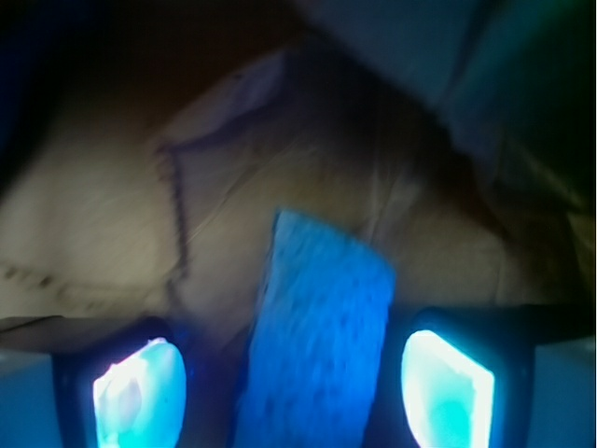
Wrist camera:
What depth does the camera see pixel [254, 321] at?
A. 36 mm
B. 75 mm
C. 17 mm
B. 75 mm
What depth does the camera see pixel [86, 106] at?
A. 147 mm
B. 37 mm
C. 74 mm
C. 74 mm
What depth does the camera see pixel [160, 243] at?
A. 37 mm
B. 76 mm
B. 76 mm
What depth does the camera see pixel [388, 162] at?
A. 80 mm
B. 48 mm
A. 80 mm
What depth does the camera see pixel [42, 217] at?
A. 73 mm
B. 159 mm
A. 73 mm
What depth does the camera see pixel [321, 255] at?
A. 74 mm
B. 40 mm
A. 74 mm
